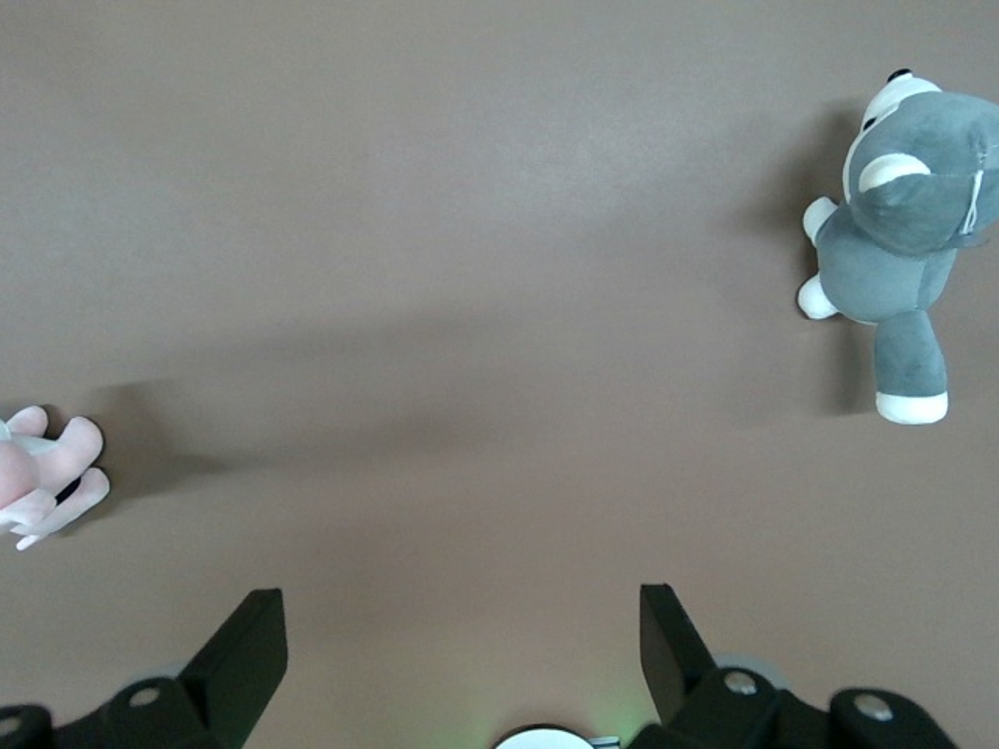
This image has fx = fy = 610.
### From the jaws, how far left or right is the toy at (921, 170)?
Probably 29.9 cm right.

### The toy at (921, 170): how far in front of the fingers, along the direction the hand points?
Around 26.4 cm to go.

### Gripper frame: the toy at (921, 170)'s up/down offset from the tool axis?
17.1 cm up in the wrist view.

